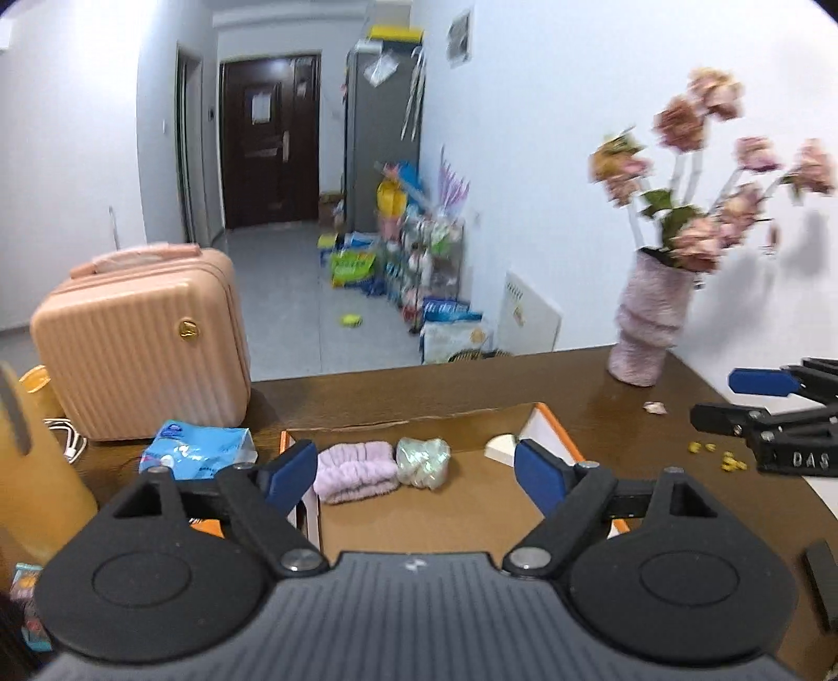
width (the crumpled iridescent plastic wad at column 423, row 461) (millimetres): 60
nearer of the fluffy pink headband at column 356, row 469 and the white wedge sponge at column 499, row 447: fluffy pink headband
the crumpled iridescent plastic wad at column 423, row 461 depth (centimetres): 43
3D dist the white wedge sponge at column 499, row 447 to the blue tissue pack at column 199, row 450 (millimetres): 375
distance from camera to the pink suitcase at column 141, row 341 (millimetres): 386
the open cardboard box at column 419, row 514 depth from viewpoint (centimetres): 42
